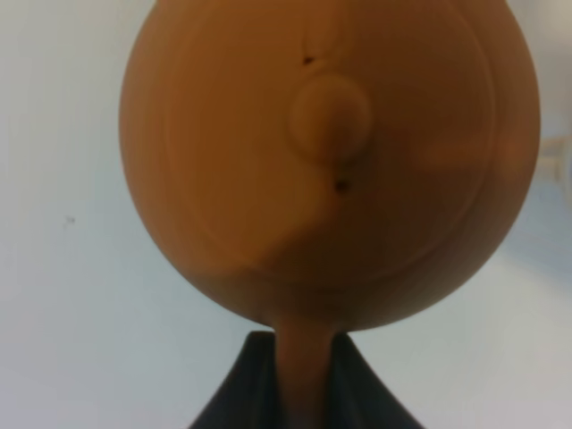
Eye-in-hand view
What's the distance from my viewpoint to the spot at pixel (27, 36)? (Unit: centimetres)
24.6 cm
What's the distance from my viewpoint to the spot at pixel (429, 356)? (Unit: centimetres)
29.2 cm
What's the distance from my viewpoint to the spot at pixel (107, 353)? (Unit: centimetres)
31.4 cm
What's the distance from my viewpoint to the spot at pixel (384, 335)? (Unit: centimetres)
30.7 cm
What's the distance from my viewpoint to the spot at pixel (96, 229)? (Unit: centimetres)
27.7 cm
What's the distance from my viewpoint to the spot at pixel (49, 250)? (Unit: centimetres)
28.2 cm
